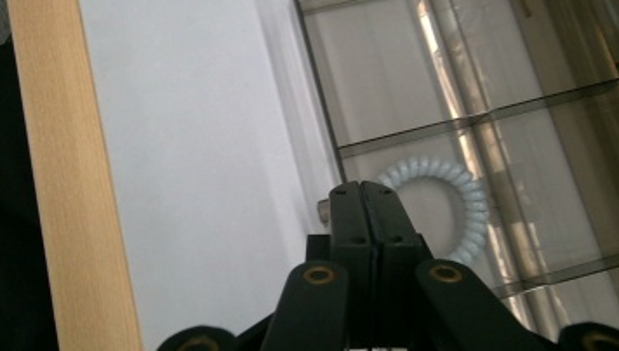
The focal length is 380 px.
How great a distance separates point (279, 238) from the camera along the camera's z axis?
6.39 inches

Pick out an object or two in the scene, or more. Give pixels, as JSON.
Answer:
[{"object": "white coiled ring", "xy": [458, 211]}]

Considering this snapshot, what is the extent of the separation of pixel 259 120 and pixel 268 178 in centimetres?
2.6

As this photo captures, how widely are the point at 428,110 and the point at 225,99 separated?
3.65 inches

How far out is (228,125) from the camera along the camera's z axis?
0.171m

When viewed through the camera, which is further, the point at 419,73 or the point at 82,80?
the point at 82,80

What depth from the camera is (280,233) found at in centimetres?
16.3

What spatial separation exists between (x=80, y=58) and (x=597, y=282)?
10.53 inches

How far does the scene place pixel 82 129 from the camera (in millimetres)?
191

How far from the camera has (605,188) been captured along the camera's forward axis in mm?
164

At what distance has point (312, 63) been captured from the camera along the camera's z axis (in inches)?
6.95

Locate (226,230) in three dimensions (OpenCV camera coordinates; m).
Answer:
(-0.035, 0.023, 0.163)

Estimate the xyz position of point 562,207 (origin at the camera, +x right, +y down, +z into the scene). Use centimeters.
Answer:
(11.4, 1.4, 16.4)

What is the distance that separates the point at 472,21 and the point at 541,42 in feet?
0.113

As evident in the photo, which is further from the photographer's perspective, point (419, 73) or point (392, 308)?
point (419, 73)

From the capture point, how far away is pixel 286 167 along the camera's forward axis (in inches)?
6.60

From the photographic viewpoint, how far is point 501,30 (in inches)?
7.05

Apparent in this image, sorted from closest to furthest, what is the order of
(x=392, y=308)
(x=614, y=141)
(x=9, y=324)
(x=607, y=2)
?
(x=392, y=308) < (x=607, y=2) < (x=614, y=141) < (x=9, y=324)
